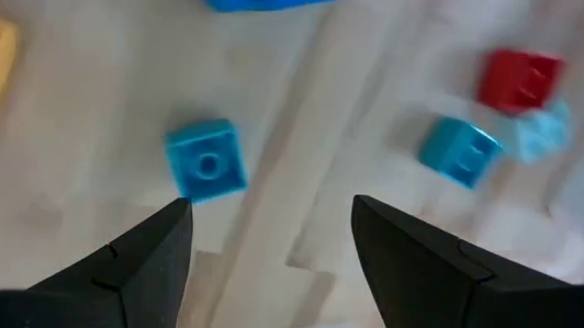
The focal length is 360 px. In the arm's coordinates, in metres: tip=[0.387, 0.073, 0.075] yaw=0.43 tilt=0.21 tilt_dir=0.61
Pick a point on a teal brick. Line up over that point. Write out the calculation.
Teal brick: at (208, 161)
Spot straight below the gripper: (242, 153)
Gap right in the image ≈ -0.017 m
Gap up in the image ≈ -0.003 m
Image right, in the arm's axes = (cos(yaw), sin(yaw)) = (cos(0.43), sin(0.43)) = (0.909, 0.417)
Image up, in the arm's axes = (-sin(yaw), cos(yaw)) = (-0.417, 0.909)
Move = gap right * image right + gap up * image up = -0.017 * (0.909, 0.417) + (-0.003) * (-0.417, 0.909) = (-0.014, -0.010) m
New position = tip + move = (0.387, 0.073) + (-0.014, -0.010) = (0.373, 0.063) m
Distance to move = sqrt((-0.014)^2 + (-0.010)^2) = 0.017 m
Already lined up (within 0.02 m)? 0.017 < 0.02, so yes
